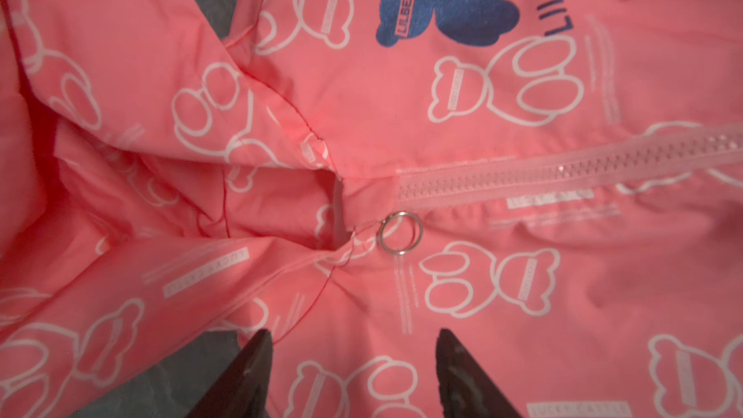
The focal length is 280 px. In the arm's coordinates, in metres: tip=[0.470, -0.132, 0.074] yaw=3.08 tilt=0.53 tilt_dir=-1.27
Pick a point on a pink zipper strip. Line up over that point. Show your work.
Pink zipper strip: pixel (648, 156)
Going straight down, the gripper lands at: (370, 295)
Error right in the image ~ 0.120 m
Error up in the image ~ 0.063 m
Image right, in the arm's axes = (cos(yaw), sin(yaw)) = (cos(3.08), sin(3.08)) = (-0.998, 0.062)
Image up, in the arm's axes = (-sin(yaw), cos(yaw)) = (-0.062, -0.998)
Move = error right * image right + error up * image up = 0.120 * (-0.998, 0.062) + 0.063 * (-0.062, -0.998) = (-0.124, -0.055) m
Target = tip + move = (0.470, -0.132) + (-0.124, -0.055) = (0.346, -0.187) m
Distance to move = sqrt((-0.124)**2 + (-0.055)**2) = 0.136 m
Lined up before moving (within 0.02 m)? 0.136 >= 0.02, so no
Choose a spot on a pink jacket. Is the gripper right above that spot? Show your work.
Pink jacket: pixel (508, 93)
Going straight down, the gripper lands at: (370, 295)
Error right in the image ~ 0.065 m
Error up in the image ~ 0.092 m
Image right, in the arm's axes = (cos(yaw), sin(yaw)) = (cos(3.08), sin(3.08)) = (-0.998, 0.062)
Image up, in the arm's axes = (-sin(yaw), cos(yaw)) = (-0.062, -0.998)
Move = error right * image right + error up * image up = 0.065 * (-0.998, 0.062) + 0.092 * (-0.062, -0.998) = (-0.071, -0.088) m
Target = tip + move = (0.470, -0.132) + (-0.071, -0.088) = (0.399, -0.220) m
Distance to move = sqrt((-0.071)**2 + (-0.088)**2) = 0.113 m
Lined up (within 0.02 m)? 0.113 >= 0.02, so no
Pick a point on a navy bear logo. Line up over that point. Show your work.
Navy bear logo: pixel (475, 16)
Going straight down, the gripper lands at: (370, 295)
Error right in the image ~ 0.051 m
Error up in the image ~ 0.127 m
Image right, in the arm's axes = (cos(yaw), sin(yaw)) = (cos(3.08), sin(3.08)) = (-0.998, 0.062)
Image up, in the arm's axes = (-sin(yaw), cos(yaw)) = (-0.062, -0.998)
Move = error right * image right + error up * image up = 0.051 * (-0.998, 0.062) + 0.127 * (-0.062, -0.998) = (-0.059, -0.124) m
Target = tip + move = (0.470, -0.132) + (-0.059, -0.124) = (0.411, -0.256) m
Distance to move = sqrt((-0.059)**2 + (-0.124)**2) = 0.137 m
Lined up before moving (within 0.02 m)? 0.137 >= 0.02, so no
